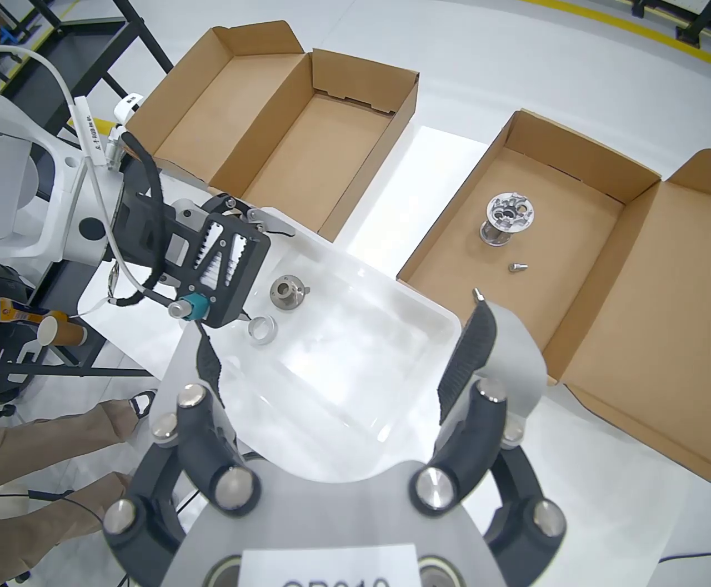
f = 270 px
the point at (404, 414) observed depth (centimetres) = 36.0
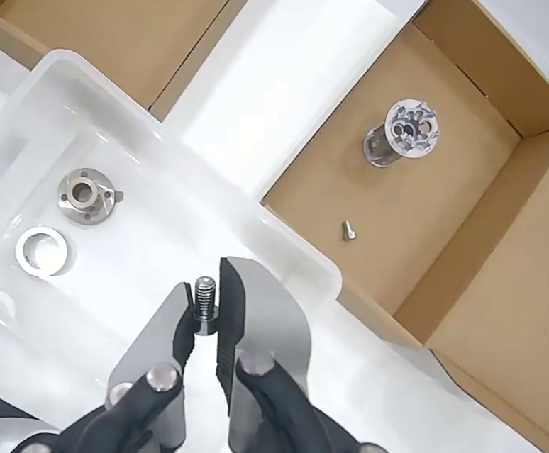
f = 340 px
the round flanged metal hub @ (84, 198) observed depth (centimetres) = 32.4
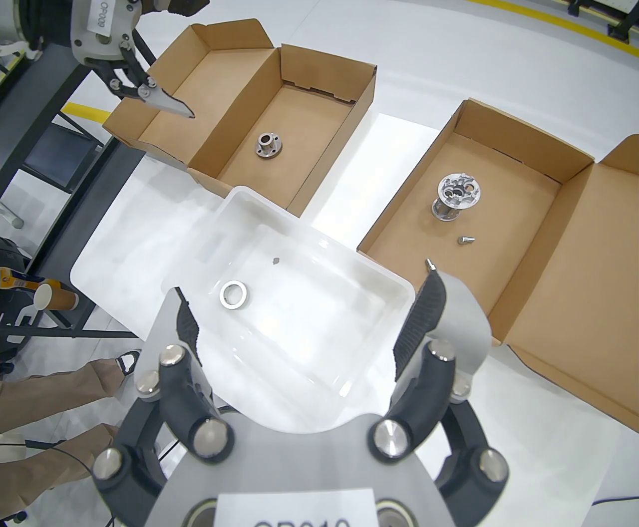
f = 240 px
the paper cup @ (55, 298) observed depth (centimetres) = 63.9
